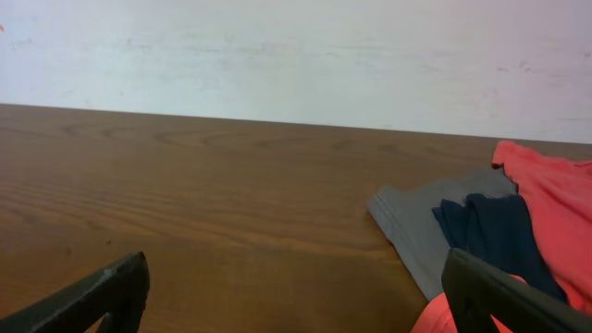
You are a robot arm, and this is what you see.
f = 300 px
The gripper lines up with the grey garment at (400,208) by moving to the right.
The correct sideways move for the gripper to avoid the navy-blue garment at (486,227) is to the left.
